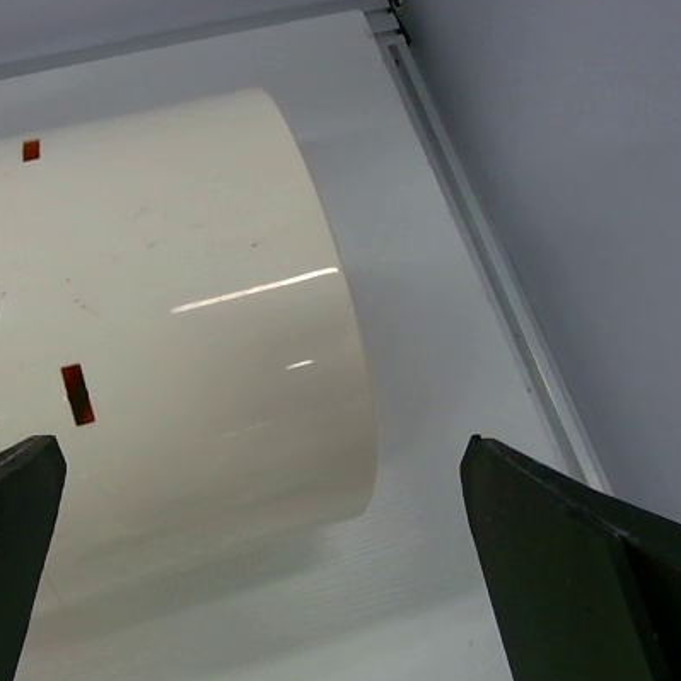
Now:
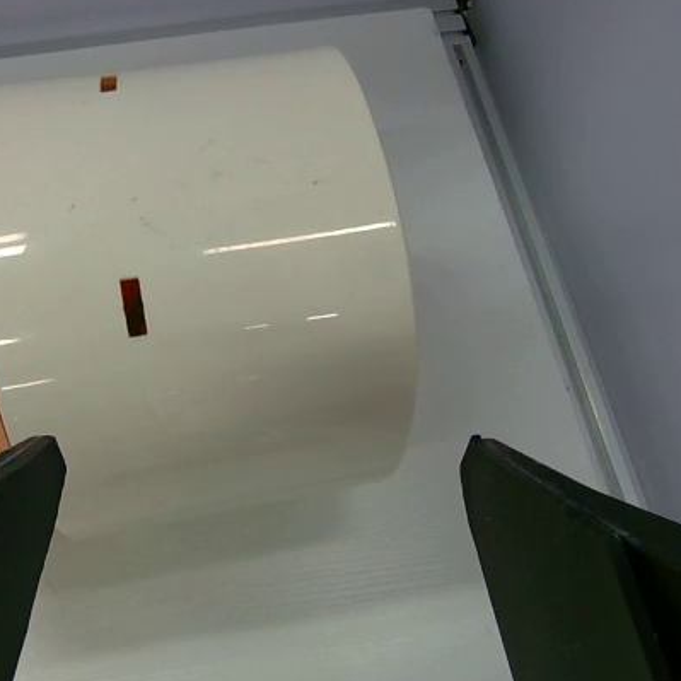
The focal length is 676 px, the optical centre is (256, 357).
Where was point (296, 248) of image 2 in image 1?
[239, 314]
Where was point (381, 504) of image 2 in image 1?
[355, 526]
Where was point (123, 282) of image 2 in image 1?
[64, 369]
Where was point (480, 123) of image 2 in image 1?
[420, 125]
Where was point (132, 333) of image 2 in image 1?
[79, 422]
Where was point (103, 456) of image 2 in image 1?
[62, 542]
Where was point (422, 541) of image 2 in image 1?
[398, 560]
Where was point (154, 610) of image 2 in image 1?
[137, 659]
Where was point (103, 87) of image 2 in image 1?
[26, 155]
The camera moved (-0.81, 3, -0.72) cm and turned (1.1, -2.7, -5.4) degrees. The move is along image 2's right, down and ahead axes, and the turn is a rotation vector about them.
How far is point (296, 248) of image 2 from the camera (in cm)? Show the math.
Match in image 1: (239, 314)
Lens distortion: small
Without the rotation = (239, 314) rotated by (-1.1, 2.7, 5.4) degrees = (274, 327)
Shift in y = 327 - 248 = 79 px
Pixels from centre = 327 - 357 = -30 px
Depth = (focal length * move down - pixels from centre * move ahead) / shift = (676 * 3 - (-30) * (-0.72)) / 79 = (2028 - 21.6) / 79 = 2006.4 / 79 = 25.4 cm
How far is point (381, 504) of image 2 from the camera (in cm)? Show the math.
Match in image 1: (355, 526)
Lens distortion: small
Without the rotation = (355, 526) rotated by (-1.1, 2.7, 5.4) degrees = (371, 551)
Shift in y = 551 - 504 = 47 px
Pixels from centre = 551 - 357 = 194 px
Depth = (focal length * move down - pixels from centre * move ahead) / shift = (676 * 3 - 194 * (-0.72)) / 47 = (2028 - (-139.68)) / 47 = 2167.68 / 47 = 46.1 cm
